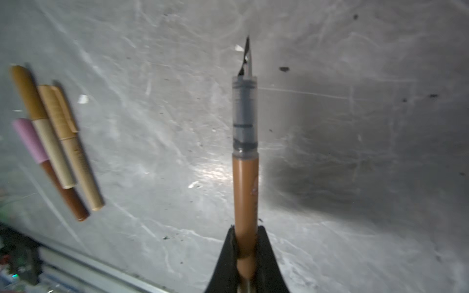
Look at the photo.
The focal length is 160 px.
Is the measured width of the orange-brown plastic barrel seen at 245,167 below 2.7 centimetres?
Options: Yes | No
Yes
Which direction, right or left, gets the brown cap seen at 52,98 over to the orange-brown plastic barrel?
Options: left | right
right
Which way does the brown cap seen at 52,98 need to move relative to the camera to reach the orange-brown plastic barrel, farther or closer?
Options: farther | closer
closer
